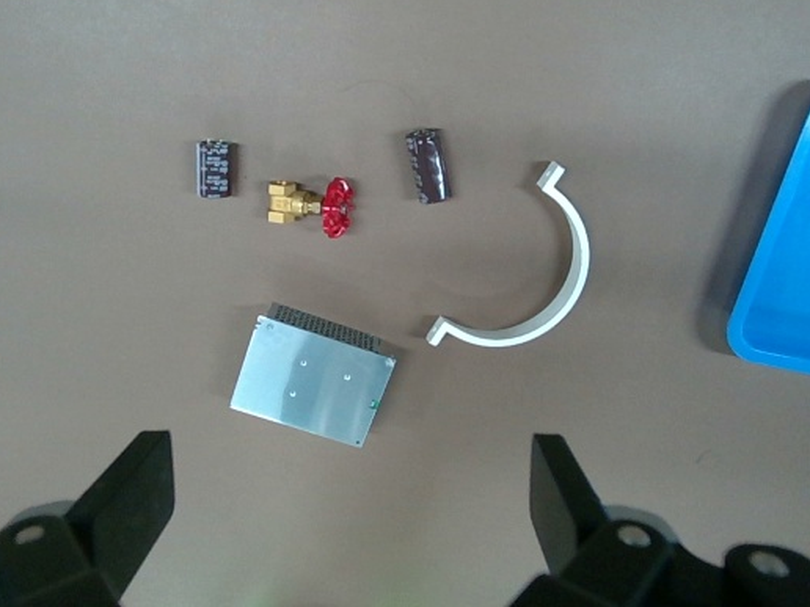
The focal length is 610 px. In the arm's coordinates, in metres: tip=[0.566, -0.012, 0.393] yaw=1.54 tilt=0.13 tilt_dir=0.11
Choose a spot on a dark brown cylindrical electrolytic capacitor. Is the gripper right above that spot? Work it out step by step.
Dark brown cylindrical electrolytic capacitor: at (432, 176)
Spot straight below the gripper: (369, 209)
Gap right in the picture ≈ 0.055 m
Gap up in the picture ≈ 0.033 m
Picture right, in the arm's axes = (cos(yaw), sin(yaw)) = (cos(1.54), sin(1.54)) = (0.031, 1.000)
Picture up, in the arm's axes = (-sin(yaw), cos(yaw)) = (-1.000, 0.031)
Move = gap right × picture right + gap up × picture up = 0.055 × (0.031, 1.000) + 0.033 × (-1.000, 0.031) = (-0.031, 0.056) m
Goal = tip + move = (0.566, -0.012) + (-0.031, 0.056) = (0.535, 0.044) m
Length of the move = √((-0.031)² + 0.056²) = 0.064 m
Lined up (within 0.02 m)? 0.064 ≥ 0.02, so no
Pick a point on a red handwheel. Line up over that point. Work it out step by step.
Red handwheel: at (338, 206)
Spot straight below the gripper: (369, 209)
Gap right in the picture ≈ -0.025 m
Gap up in the picture ≈ 0.011 m
Picture right, in the arm's axes = (cos(yaw), sin(yaw)) = (cos(1.54), sin(1.54)) = (0.031, 1.000)
Picture up, in the arm's axes = (-sin(yaw), cos(yaw)) = (-1.000, 0.031)
Move = gap right × picture right + gap up × picture up = -0.025 × (0.031, 1.000) + 0.011 × (-1.000, 0.031) = (-0.012, -0.025) m
Goal = tip + move = (0.566, -0.012) + (-0.012, -0.025) = (0.554, -0.037) m
Length of the move = √((-0.012)² + (-0.025)²) = 0.028 m
Lined up already (within 0.02 m)? 0.028 ≥ 0.02, so no
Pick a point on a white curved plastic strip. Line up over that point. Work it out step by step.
White curved plastic strip: at (512, 336)
Spot straight below the gripper: (369, 209)
Gap right in the picture ≈ 0.129 m
Gap up in the picture ≈ -0.119 m
Picture right, in the arm's axes = (cos(yaw), sin(yaw)) = (cos(1.54), sin(1.54)) = (0.031, 1.000)
Picture up, in the arm's axes = (-sin(yaw), cos(yaw)) = (-1.000, 0.031)
Move = gap right × picture right + gap up × picture up = 0.129 × (0.031, 1.000) + (-0.119) × (-1.000, 0.031) = (0.123, 0.125) m
Goal = tip + move = (0.566, -0.012) + (0.123, 0.125) = (0.689, 0.113) m
Length of the move = √(0.123² + 0.125²) = 0.175 m
Lined up already (within 0.02 m)? 0.175 ≥ 0.02, so no
